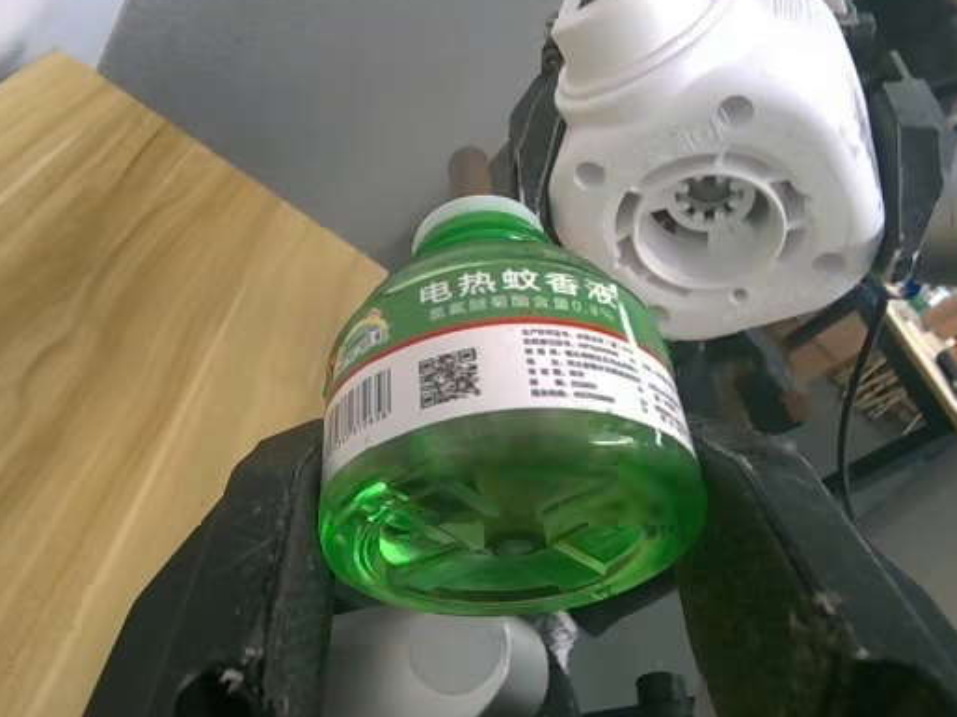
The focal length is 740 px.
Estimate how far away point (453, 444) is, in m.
0.069
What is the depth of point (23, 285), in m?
0.388
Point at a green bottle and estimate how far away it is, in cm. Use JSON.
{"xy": [511, 473], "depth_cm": 7.1}
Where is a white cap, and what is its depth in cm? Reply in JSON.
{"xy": [470, 203], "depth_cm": 10.3}
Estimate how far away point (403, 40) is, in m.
0.716
